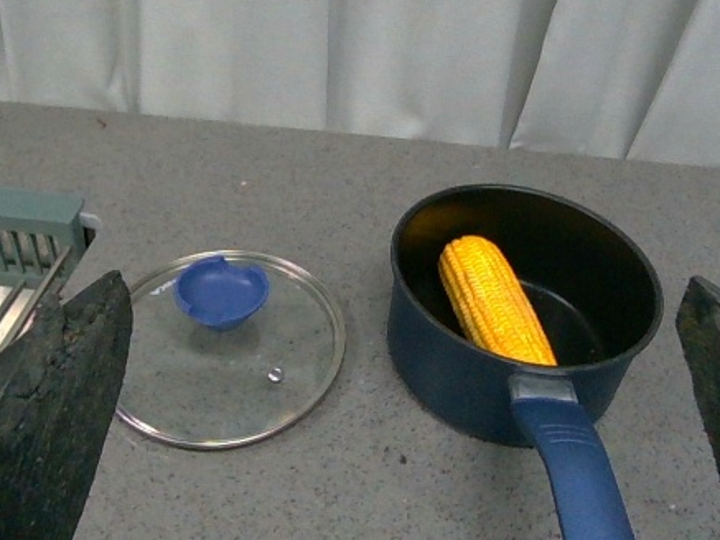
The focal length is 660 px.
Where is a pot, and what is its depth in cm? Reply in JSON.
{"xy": [590, 282], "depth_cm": 48.0}
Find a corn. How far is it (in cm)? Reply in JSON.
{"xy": [491, 305], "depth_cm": 42.2}
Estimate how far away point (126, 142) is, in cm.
67.7
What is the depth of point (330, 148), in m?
0.687
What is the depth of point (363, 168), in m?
0.662
